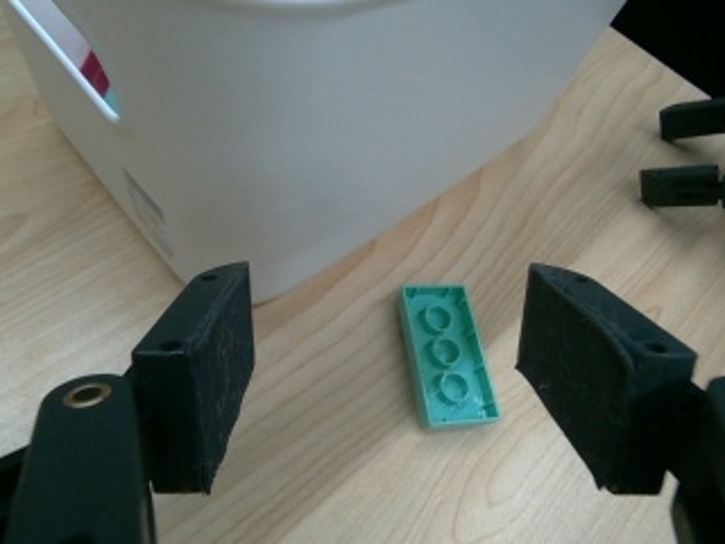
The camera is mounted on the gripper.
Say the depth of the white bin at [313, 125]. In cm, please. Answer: 12.4 cm
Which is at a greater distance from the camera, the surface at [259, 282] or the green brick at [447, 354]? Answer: The green brick at [447, 354]
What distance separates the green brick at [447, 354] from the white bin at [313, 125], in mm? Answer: 132 mm
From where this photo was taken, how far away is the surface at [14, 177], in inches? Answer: 8.7 in
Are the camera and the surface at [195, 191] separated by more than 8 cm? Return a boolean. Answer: True
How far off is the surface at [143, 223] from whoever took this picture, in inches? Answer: 7.6 in
